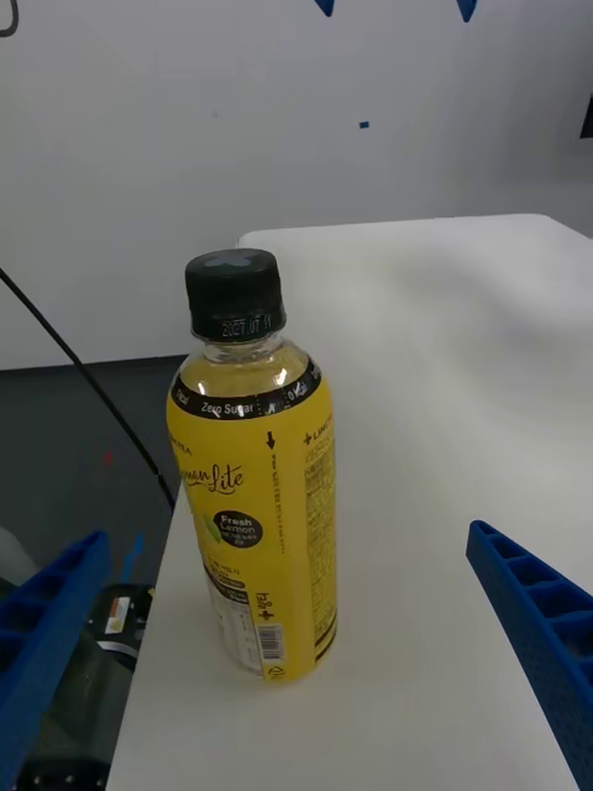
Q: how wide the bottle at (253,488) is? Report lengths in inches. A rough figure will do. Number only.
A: 2
